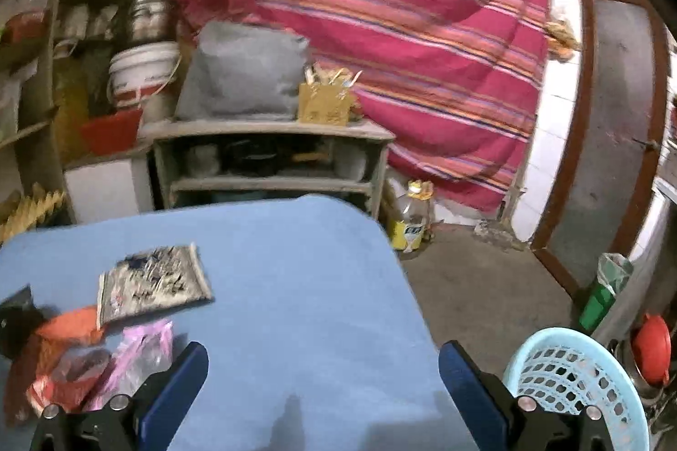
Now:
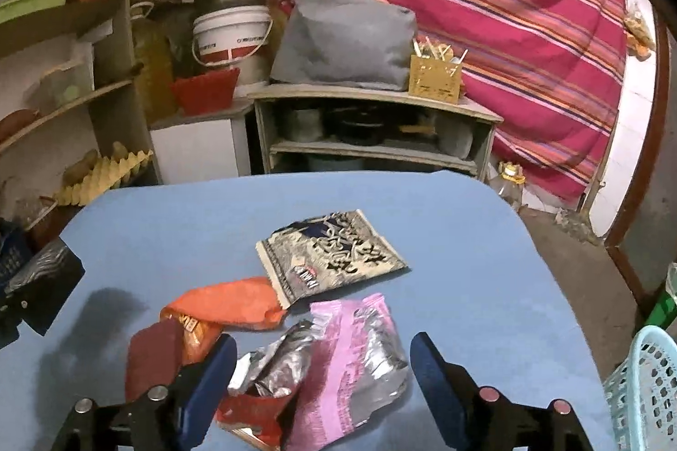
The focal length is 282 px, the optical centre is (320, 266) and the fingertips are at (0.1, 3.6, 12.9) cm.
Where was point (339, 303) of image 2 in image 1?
[141, 328]
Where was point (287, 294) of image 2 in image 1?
[101, 318]
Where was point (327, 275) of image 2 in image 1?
[129, 304]
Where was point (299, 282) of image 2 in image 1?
[109, 309]
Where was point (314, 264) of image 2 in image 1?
[124, 294]
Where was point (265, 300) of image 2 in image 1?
[90, 324]
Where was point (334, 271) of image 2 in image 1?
[135, 300]
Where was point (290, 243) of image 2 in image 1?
[117, 275]
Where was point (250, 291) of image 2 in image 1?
[83, 317]
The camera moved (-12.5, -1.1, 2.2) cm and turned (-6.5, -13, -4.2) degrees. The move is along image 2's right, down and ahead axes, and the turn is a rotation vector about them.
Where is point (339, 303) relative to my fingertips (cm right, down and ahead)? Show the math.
In image 1: (141, 328)
Lens distortion: too large to triangulate
Estimated depth ~ 21.4 cm
Right of the camera = (x - centre x) * depth / focal length = (339 - 320) * 21.4 / 282 = 1.4 cm
Down from the camera = (y - centre y) * depth / focal length = (303 - 266) * 21.4 / 282 = 2.8 cm
From the fingertips = (right, down, depth) - fingertips = (1.4, 2.8, 21.4) - (0.1, 3.6, 12.9) = (1.3, -0.8, 8.5) cm
If I closed now, would that point be between the fingertips? no
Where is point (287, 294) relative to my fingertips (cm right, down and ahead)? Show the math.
In image 1: (101, 318)
Lens distortion: too large to triangulate
Estimated depth ~ 21.6 cm
Right of the camera = (x - centre x) * depth / focal length = (287 - 320) * 21.6 / 282 = -2.5 cm
Down from the camera = (y - centre y) * depth / focal length = (294 - 266) * 21.6 / 282 = 2.1 cm
From the fingertips = (right, down, depth) - fingertips = (-2.5, 2.1, 21.6) - (0.1, 3.6, 12.9) = (-2.6, -1.5, 8.7) cm
If I closed now, would that point be between the fingertips? no
